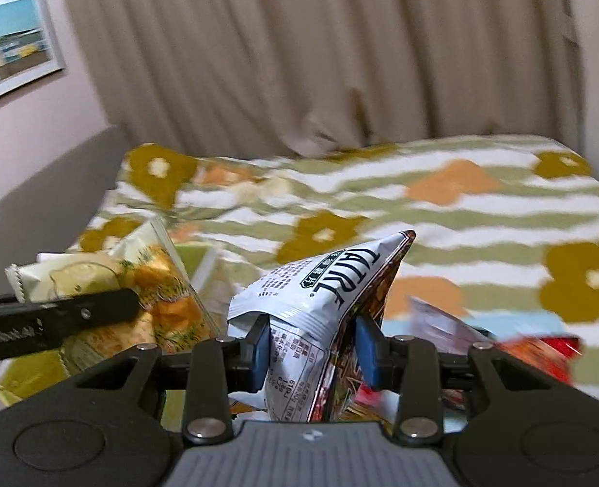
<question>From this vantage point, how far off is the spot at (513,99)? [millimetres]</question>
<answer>Approx. 1100 mm.</answer>
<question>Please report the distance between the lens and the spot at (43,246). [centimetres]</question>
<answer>Approx. 118.0 cm.</answer>
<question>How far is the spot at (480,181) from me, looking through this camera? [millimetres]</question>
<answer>Approx. 905 mm.</answer>
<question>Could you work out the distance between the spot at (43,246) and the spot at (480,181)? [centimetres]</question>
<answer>Approx. 156.5 cm.</answer>
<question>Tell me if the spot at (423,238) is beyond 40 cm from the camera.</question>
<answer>Yes.</answer>
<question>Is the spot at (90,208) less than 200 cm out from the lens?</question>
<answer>Yes.</answer>
